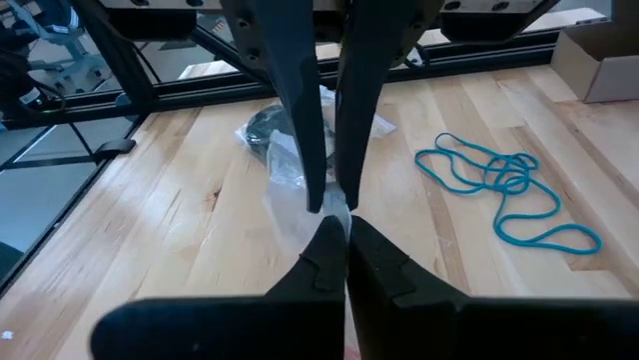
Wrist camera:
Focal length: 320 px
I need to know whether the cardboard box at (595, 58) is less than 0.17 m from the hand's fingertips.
no

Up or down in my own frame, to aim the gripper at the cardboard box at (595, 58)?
up

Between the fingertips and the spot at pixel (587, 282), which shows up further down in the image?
the spot at pixel (587, 282)

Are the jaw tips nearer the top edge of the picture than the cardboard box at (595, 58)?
no

